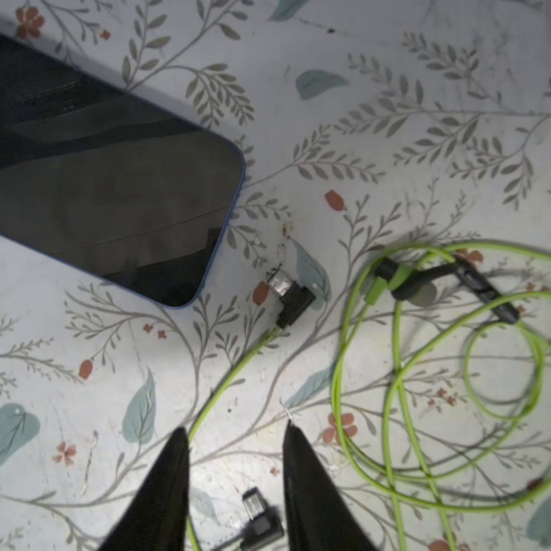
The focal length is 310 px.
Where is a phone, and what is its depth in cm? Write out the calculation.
Pixel: (8, 138)
Edges: (13, 240), (85, 74)
Apparent size = sqrt((85 - 13)^2 + (240 - 74)^2) = 181 px
Real size: about 7.0 cm
Depth = focal length * real size / apparent size = 310 * 7.0 / 181 = 12.0 cm
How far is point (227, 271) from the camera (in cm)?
13.8
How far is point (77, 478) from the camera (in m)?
0.14
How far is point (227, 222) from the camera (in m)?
0.13
